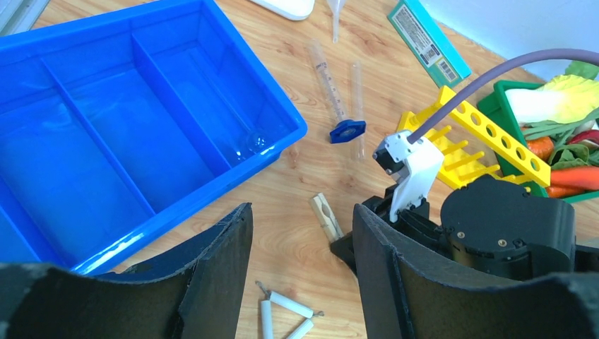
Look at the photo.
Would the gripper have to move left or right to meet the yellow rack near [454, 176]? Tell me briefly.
I'm going with right.
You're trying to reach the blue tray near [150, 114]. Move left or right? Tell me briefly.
For the blue tray near [150, 114], it's left.
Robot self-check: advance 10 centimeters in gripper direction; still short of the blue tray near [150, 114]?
Yes.
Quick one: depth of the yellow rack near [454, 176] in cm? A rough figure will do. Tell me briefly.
About 50 centimeters from the camera.
